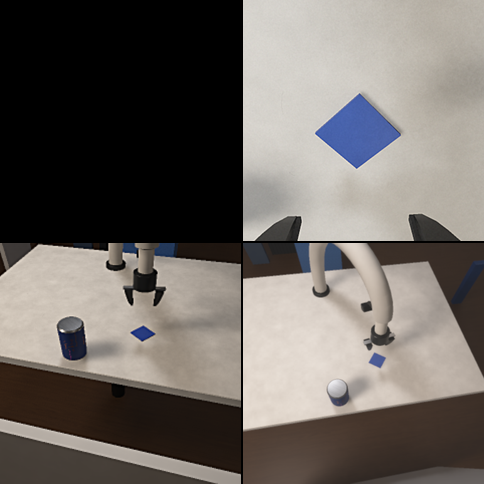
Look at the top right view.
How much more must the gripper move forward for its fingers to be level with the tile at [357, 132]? About 9.9 centimeters along the axis.
